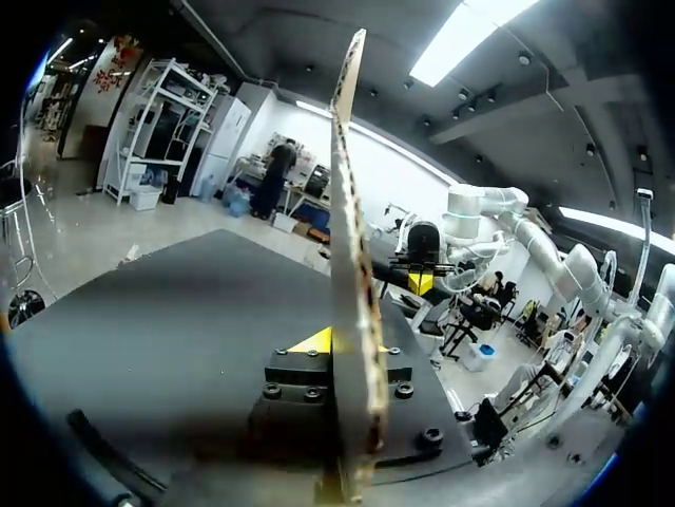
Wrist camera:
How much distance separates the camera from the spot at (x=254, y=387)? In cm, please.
23 cm
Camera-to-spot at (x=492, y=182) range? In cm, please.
433 cm
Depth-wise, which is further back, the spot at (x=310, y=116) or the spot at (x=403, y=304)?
the spot at (x=310, y=116)
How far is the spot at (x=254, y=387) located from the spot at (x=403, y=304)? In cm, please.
213 cm
